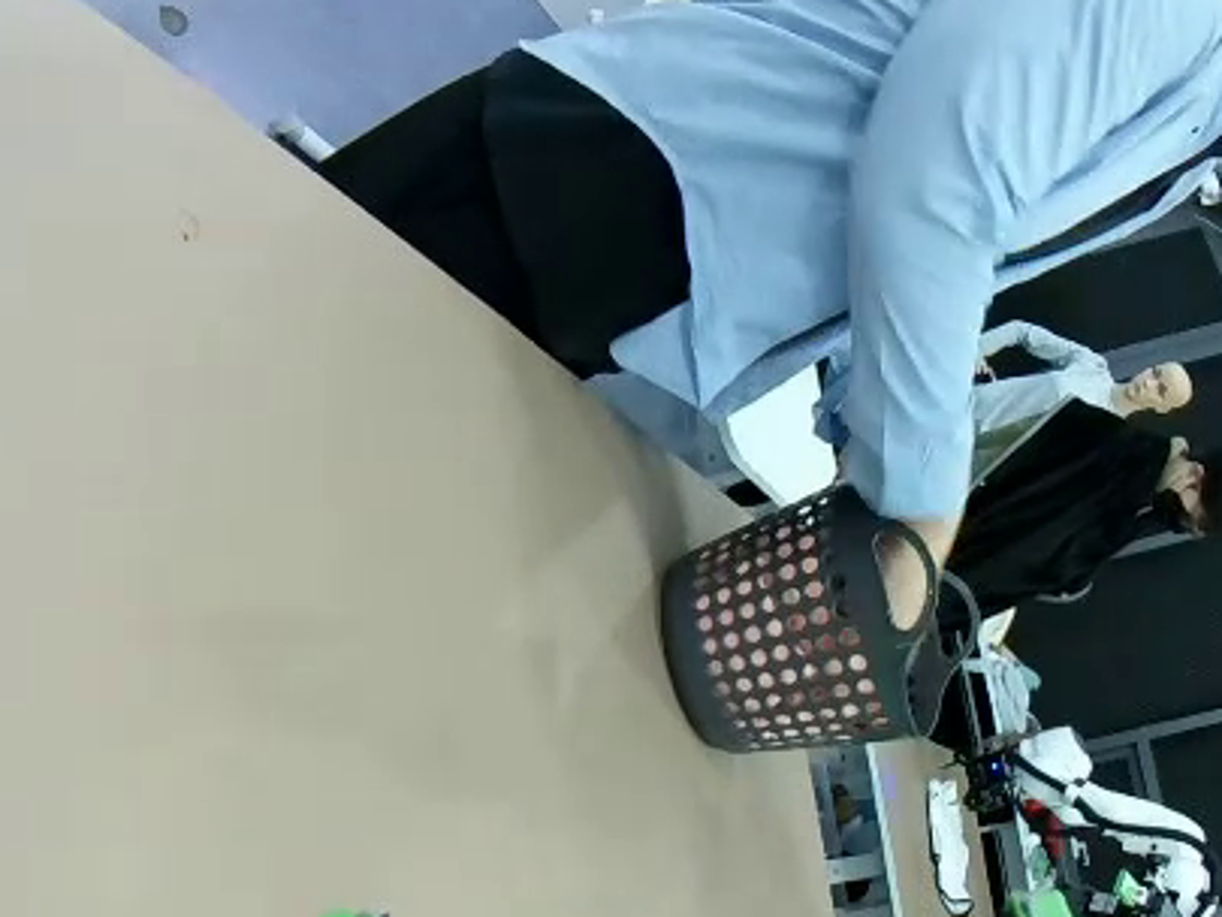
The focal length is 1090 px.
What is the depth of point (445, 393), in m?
0.715
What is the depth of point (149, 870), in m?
0.404
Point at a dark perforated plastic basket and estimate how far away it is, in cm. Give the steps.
Pixel: (786, 653)
Edges: (780, 511), (827, 745)
Size in the image = √((827 − 780)² + (745 − 511)²) = 239 px
Real size ≈ 20.7 cm
Distance = focal length × real size ÷ size in the image = 1090 × 20.7 ÷ 239 = 94.4 cm
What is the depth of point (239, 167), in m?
0.547
